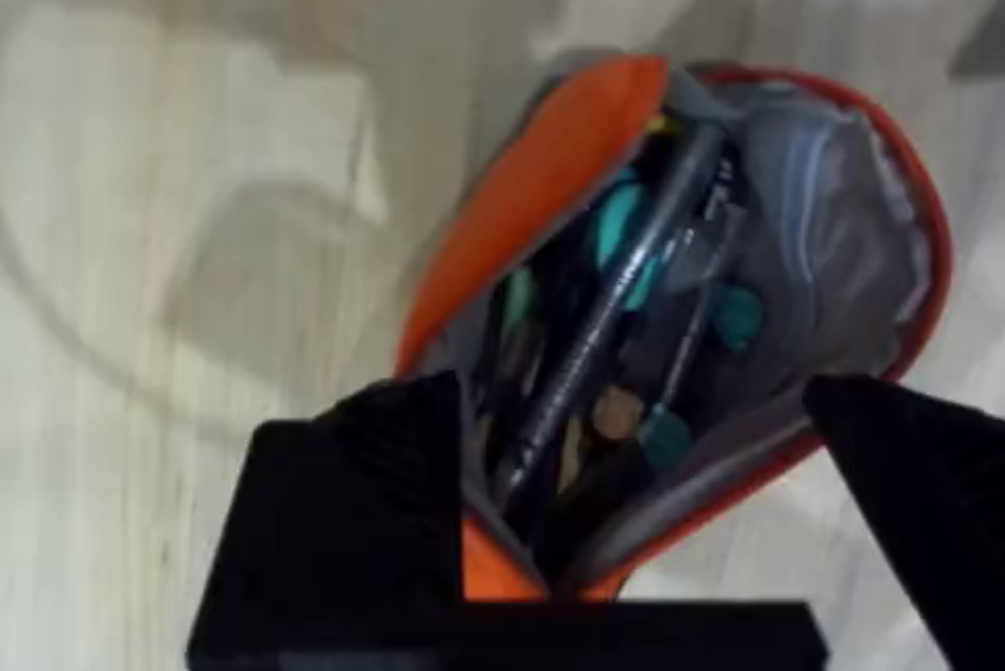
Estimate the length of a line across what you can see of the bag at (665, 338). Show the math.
Physical size ~ 12.9 cm
Edges: (518, 136), (768, 480)
Size in pixels = sqrt((768 - 518)**2 + (480 - 136)**2) = 425 px
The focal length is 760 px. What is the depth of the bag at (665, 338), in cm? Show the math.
Distance = focal length * physical size / size in pixels = 760 * 12.9 / 425 = 23.1 cm
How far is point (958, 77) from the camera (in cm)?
28.7
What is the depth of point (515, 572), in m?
0.224
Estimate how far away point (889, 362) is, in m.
0.214
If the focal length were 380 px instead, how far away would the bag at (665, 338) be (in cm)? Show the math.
Distance = focal length * physical size / size in pixels = 380 * 12.9 / 425 = 11.5 cm
